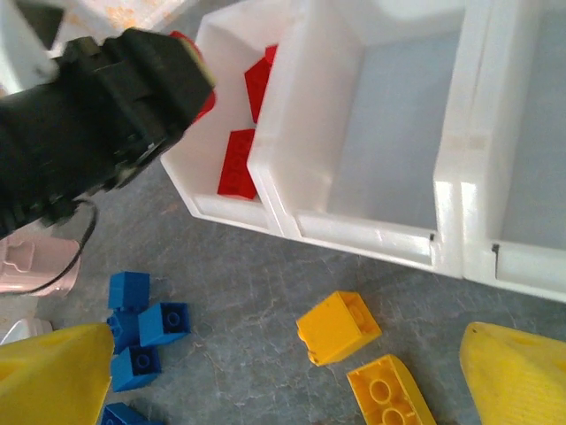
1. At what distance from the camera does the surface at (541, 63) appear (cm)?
roughly 20.6 centimetres
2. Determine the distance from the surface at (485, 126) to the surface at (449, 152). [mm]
roughly 17 millimetres
